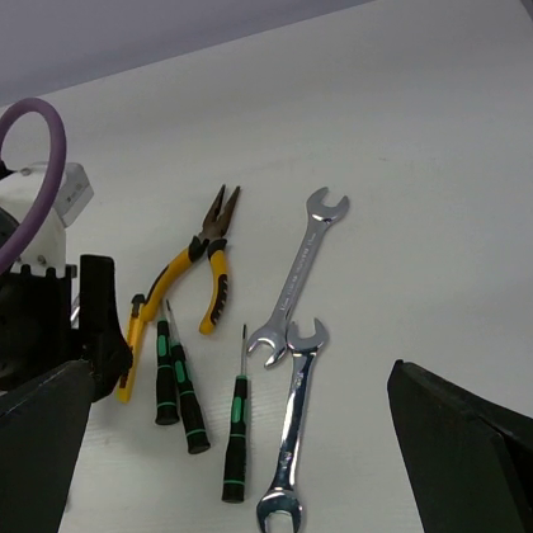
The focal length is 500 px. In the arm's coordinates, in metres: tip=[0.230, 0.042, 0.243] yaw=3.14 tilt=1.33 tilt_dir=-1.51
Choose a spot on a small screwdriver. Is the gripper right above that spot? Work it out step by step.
Small screwdriver: at (236, 444)
Spot straight below the gripper: (327, 479)
Offset right in the image: about -0.065 m
Offset up in the image: about 0.026 m
Image right, in the arm's axes = (cos(yaw), sin(yaw)) = (cos(3.14), sin(3.14)) = (-1.000, 0.002)
Image up, in the arm's axes = (-sin(yaw), cos(yaw)) = (-0.002, -1.000)
Move = offset right * image right + offset up * image up = -0.065 * (-1.000, 0.002) + 0.026 * (-0.002, -1.000) = (0.065, -0.026) m
New position = tip + move = (0.230, 0.042) + (0.065, -0.026) = (0.295, 0.016) m
Distance to move = sqrt(0.065^2 + (-0.026)^2) = 0.070 m
Lined up (within 0.02 m)? 0.070 >= 0.02, so no
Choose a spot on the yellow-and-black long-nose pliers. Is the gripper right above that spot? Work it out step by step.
Yellow-and-black long-nose pliers: at (211, 241)
Spot straight below the gripper: (327, 479)
Offset right in the image: about -0.090 m
Offset up in the image: about 0.216 m
Image right, in the arm's axes = (cos(yaw), sin(yaw)) = (cos(3.14), sin(3.14)) = (-1.000, 0.002)
Image up, in the arm's axes = (-sin(yaw), cos(yaw)) = (-0.002, -1.000)
Move = offset right * image right + offset up * image up = -0.090 * (-1.000, 0.002) + 0.216 * (-0.002, -1.000) = (0.090, -0.216) m
New position = tip + move = (0.230, 0.042) + (0.090, -0.216) = (0.320, -0.174) m
Distance to move = sqrt(0.090^2 + (-0.216)^2) = 0.234 m
Lined up (within 0.02 m)? 0.234 >= 0.02, so no
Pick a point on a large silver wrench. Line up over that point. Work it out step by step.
Large silver wrench: at (324, 216)
Spot straight below the gripper: (327, 479)
Offset right in the image: about 0.016 m
Offset up in the image: about 0.229 m
Image right, in the arm's axes = (cos(yaw), sin(yaw)) = (cos(3.14), sin(3.14)) = (-1.000, 0.002)
Image up, in the arm's axes = (-sin(yaw), cos(yaw)) = (-0.002, -1.000)
Move = offset right * image right + offset up * image up = 0.016 * (-1.000, 0.002) + 0.229 * (-0.002, -1.000) = (-0.016, -0.229) m
New position = tip + move = (0.230, 0.042) + (-0.016, -0.229) = (0.214, -0.187) m
Distance to move = sqrt((-0.016)^2 + (-0.229)^2) = 0.230 m
Already lined up (within 0.02 m)? 0.230 >= 0.02, so no
